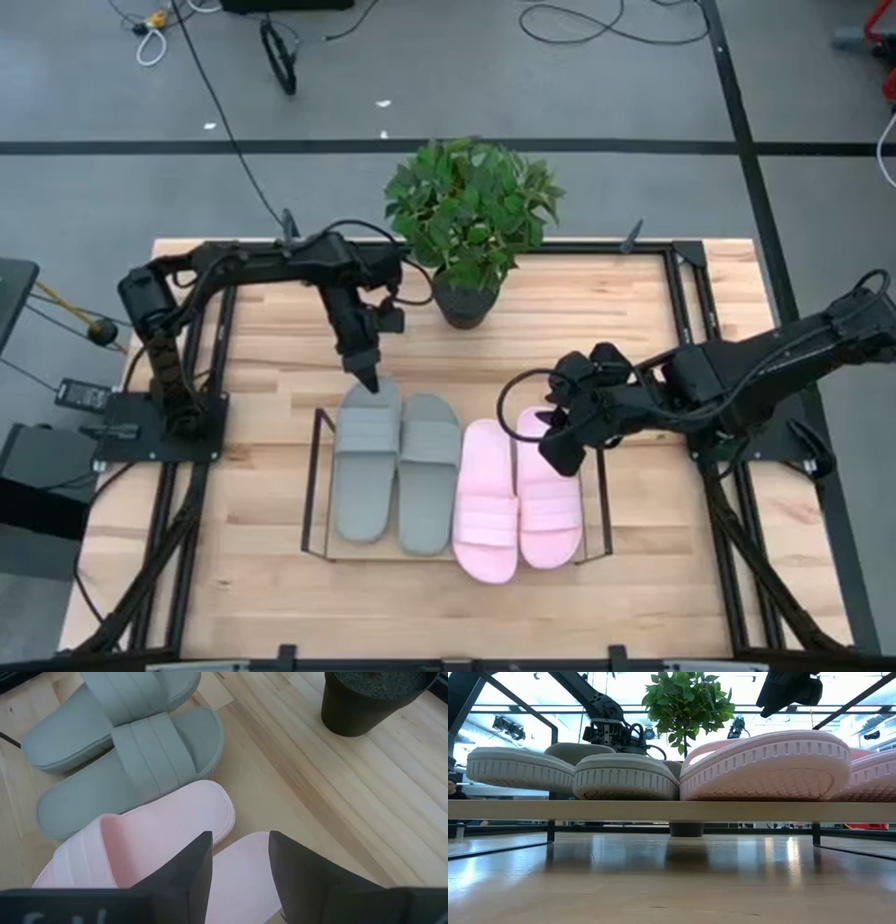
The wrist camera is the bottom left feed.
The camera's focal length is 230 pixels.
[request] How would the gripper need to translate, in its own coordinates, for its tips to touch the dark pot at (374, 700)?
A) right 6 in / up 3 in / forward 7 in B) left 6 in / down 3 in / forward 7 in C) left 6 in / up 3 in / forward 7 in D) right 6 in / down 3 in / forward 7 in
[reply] A
